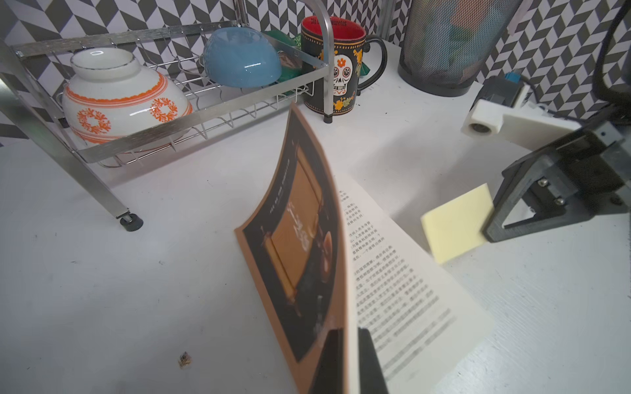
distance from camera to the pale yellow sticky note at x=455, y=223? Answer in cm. 21.5
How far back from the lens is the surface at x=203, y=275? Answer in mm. 222
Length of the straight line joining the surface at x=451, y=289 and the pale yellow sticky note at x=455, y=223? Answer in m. 0.071
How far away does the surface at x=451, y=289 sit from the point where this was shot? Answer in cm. 23.6
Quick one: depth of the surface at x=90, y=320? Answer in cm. 19.4
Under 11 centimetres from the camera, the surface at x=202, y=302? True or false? False
